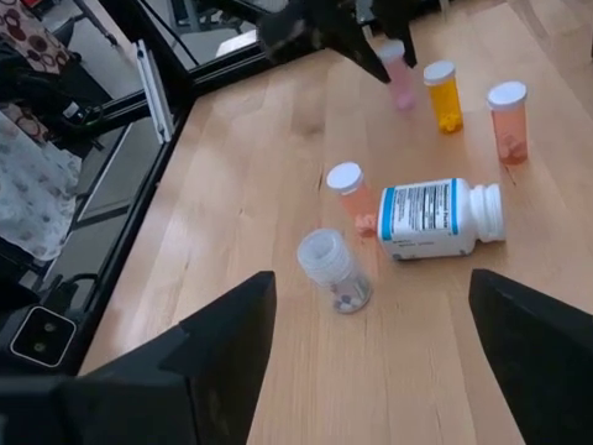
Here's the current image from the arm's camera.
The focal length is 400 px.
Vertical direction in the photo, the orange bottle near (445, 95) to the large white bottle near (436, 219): down.
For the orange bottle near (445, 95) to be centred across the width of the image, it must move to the left.
